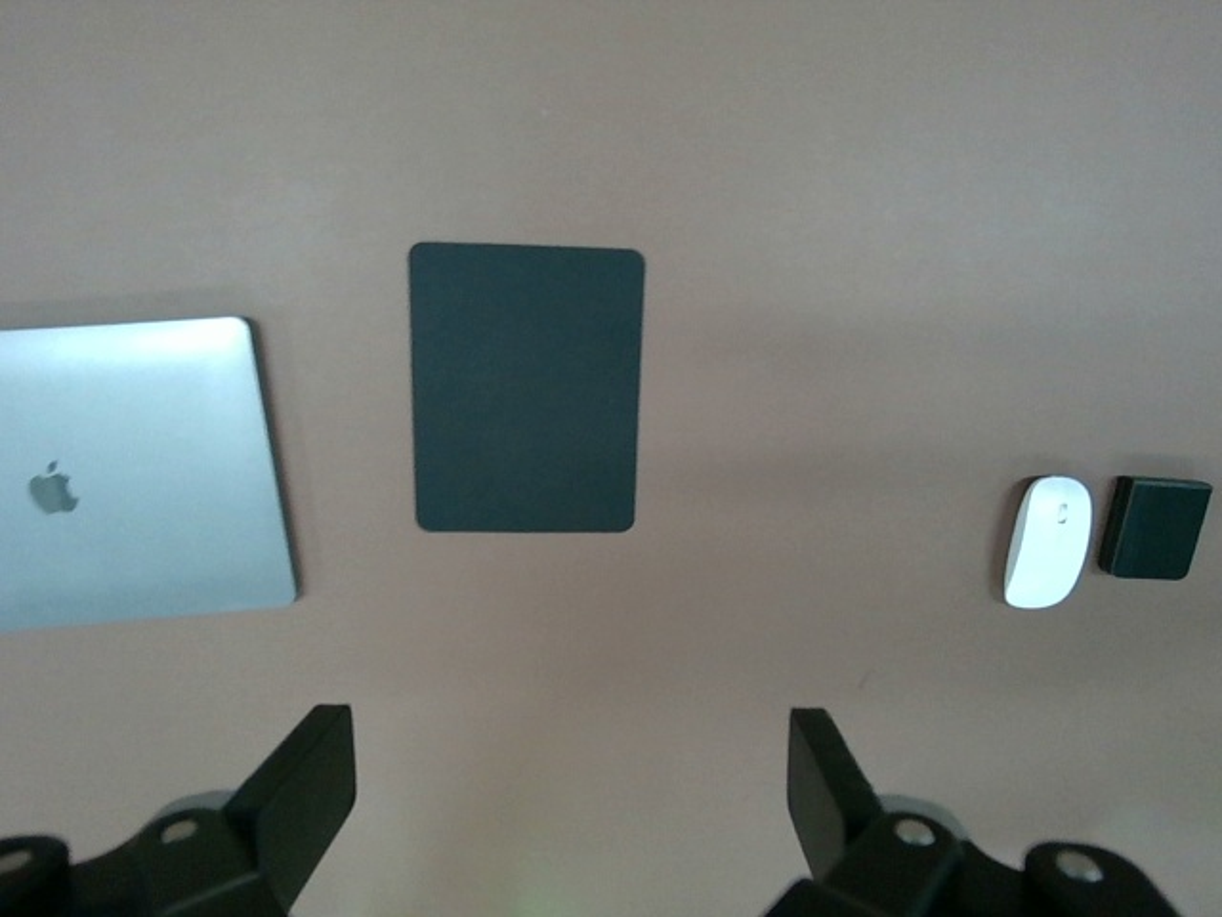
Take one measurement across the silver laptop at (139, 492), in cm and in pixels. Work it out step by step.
Actual size: about 21.2 cm
Edge pixels: (128, 324), (148, 615)
Apparent size = sqrt((148 - 128)^2 + (615 - 324)^2) = 292 px
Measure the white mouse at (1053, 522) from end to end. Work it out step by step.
Actual size: about 11.1 cm
Edge pixels: (1037, 607), (1063, 476)
Apparent size = sqrt((1063 - 1037)^2 + (607 - 476)^2) = 134 px
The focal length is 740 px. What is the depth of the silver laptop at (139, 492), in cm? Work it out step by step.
Depth = focal length * actual size / apparent size = 740 * 21.2 / 292 = 53.7 cm
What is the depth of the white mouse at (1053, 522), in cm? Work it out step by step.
Depth = focal length * actual size / apparent size = 740 * 11.1 / 134 = 61.3 cm
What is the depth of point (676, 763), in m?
0.627
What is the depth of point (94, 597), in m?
0.536
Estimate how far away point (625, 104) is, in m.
0.498
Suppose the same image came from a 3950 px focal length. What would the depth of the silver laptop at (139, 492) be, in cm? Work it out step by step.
Depth = focal length * actual size / apparent size = 3950 * 21.2 / 292 = 286.8 cm
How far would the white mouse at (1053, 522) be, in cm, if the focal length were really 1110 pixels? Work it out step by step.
Depth = focal length * actual size / apparent size = 1110 * 11.1 / 134 = 91.9 cm
